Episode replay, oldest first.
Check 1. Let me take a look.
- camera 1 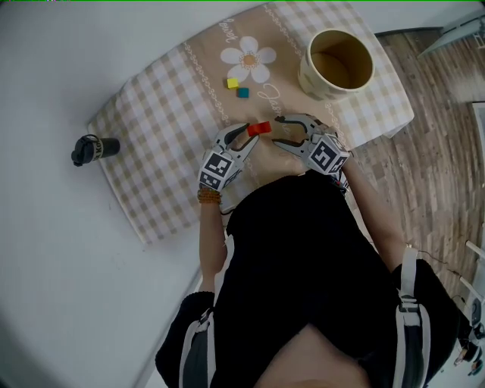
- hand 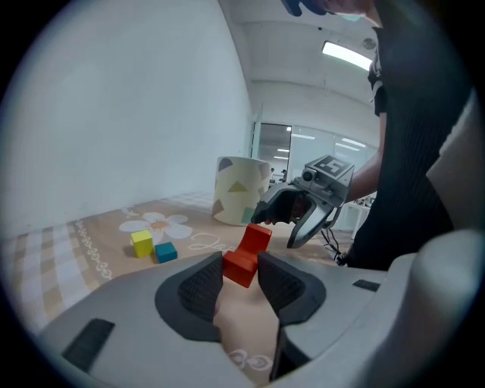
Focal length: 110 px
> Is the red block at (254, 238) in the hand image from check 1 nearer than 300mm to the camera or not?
yep
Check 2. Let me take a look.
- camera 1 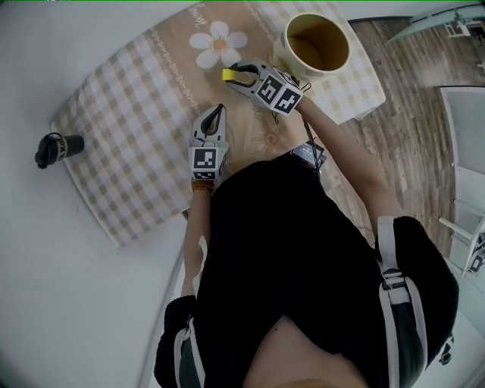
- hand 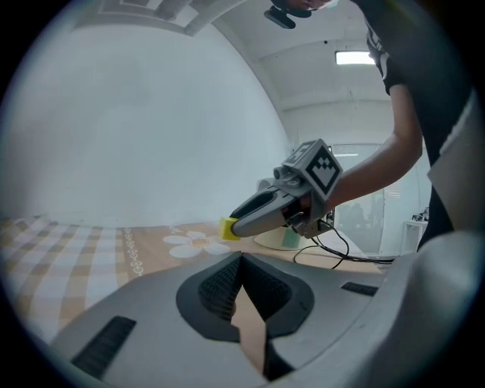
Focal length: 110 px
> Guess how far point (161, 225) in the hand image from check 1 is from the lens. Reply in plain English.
246mm, roughly.
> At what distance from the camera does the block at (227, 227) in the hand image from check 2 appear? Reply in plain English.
It's 168mm away.
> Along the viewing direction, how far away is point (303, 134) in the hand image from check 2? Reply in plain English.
About 2558mm.
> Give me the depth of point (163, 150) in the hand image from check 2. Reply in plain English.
371mm from the camera.
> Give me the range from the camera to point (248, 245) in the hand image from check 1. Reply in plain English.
Maybe 124mm.
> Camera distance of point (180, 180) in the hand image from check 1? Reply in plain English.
Around 572mm.
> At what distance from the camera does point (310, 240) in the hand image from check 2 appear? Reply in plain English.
Roughly 332mm.
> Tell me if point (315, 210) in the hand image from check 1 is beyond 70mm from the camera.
yep
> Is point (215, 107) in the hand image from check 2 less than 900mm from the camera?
yep
